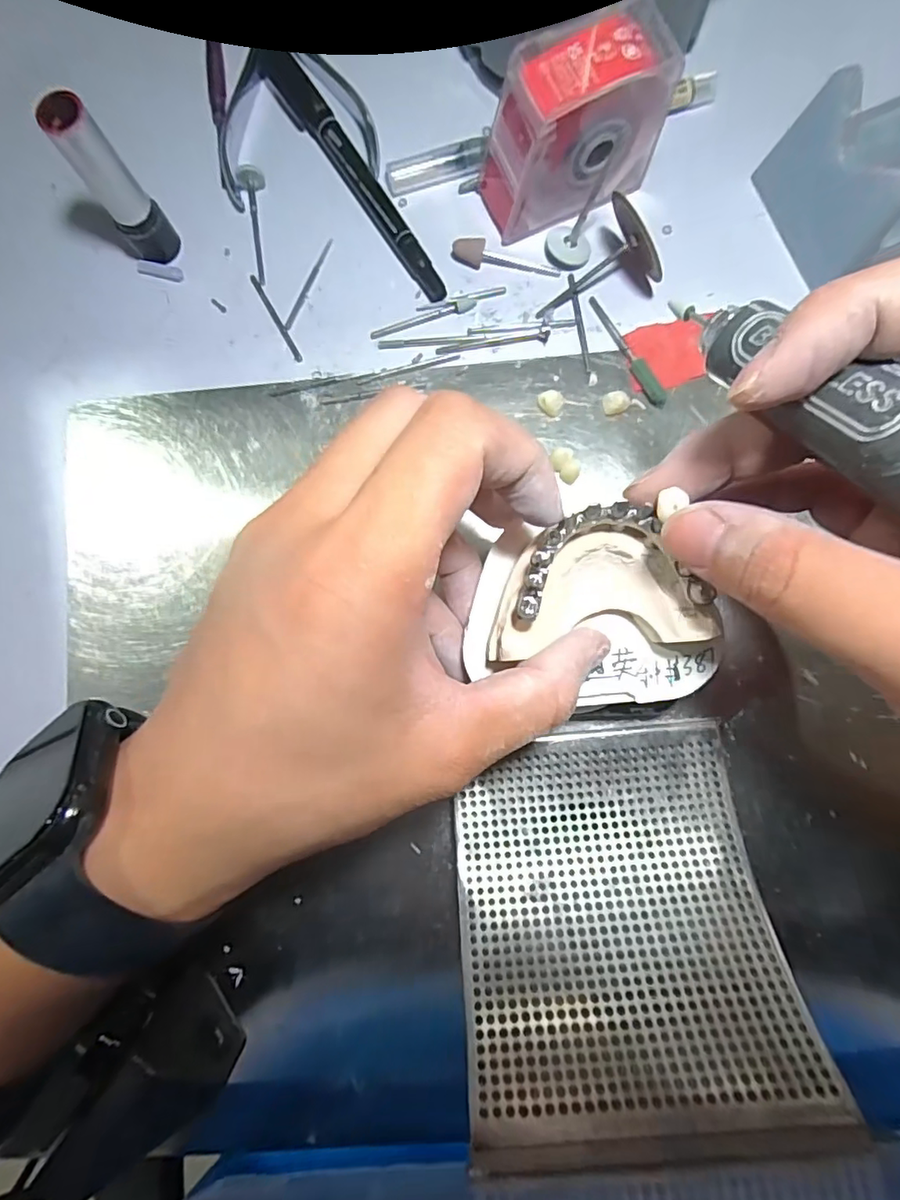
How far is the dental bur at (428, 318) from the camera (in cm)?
22.7
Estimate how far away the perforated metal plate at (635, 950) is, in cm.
17.4
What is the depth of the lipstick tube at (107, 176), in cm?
20.7
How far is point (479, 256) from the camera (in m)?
0.223
